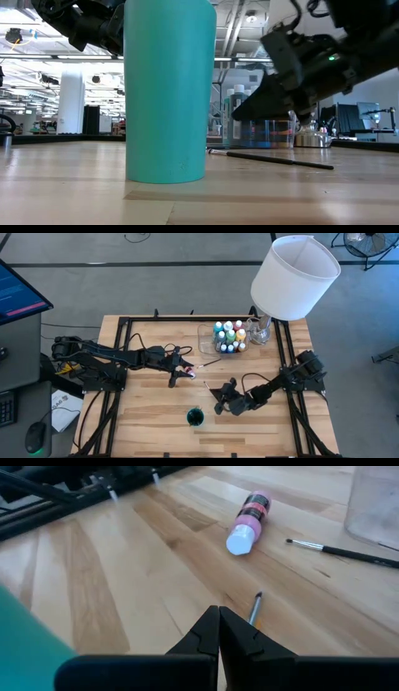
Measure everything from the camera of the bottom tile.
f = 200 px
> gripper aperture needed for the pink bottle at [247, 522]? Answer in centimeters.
3.1 centimetres
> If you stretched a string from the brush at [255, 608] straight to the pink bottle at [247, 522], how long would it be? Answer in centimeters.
9.7 centimetres
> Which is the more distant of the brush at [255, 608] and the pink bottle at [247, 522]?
The pink bottle
